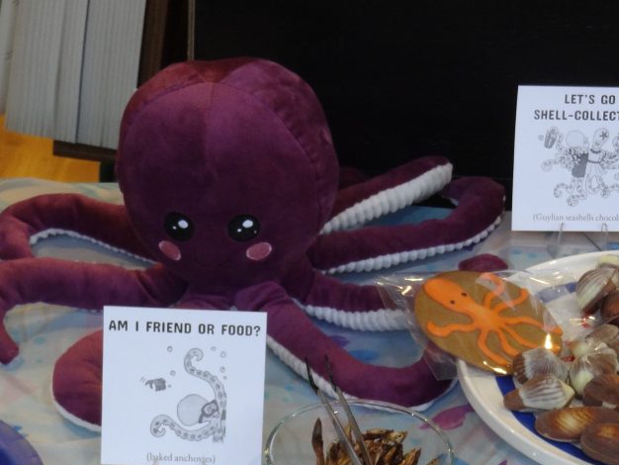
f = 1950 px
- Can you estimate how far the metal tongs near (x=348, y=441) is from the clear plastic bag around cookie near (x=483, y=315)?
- around 0.7 feet
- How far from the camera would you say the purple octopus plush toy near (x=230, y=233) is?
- around 4.8 feet
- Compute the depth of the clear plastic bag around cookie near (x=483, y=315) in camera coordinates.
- around 4.9 feet
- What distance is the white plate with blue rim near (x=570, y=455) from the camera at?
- around 4.5 feet
